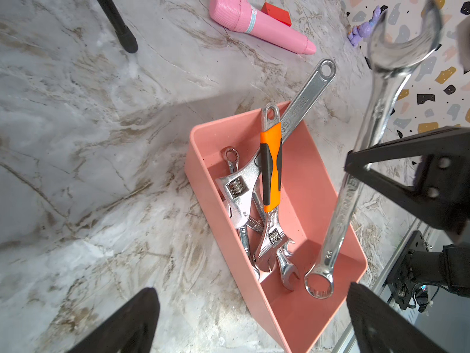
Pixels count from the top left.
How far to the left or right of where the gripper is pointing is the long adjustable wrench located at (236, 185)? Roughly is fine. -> 0.02 metres left.
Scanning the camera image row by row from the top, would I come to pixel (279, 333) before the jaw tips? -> No.
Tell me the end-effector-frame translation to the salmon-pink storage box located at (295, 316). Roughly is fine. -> 0.05 metres right / 0.15 metres down / 0.08 metres forward.
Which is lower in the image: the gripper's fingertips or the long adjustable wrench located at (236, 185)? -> The gripper's fingertips.
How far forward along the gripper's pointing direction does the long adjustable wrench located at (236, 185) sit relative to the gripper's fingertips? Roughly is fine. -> About 0.15 metres.
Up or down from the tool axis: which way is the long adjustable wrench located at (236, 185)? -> Down.
